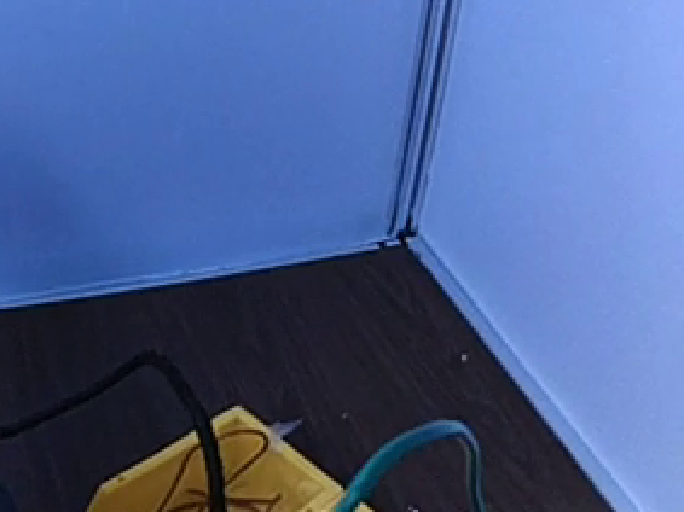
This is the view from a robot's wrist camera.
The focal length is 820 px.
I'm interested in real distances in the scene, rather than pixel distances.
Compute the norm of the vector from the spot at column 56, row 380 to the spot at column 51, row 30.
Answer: 0.342 m
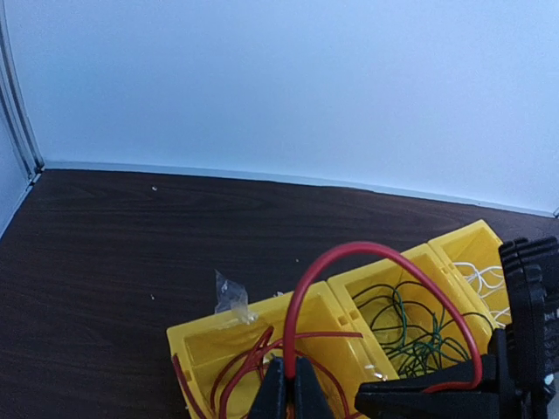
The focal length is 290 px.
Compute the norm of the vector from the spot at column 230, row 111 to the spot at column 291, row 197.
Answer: 0.141 m
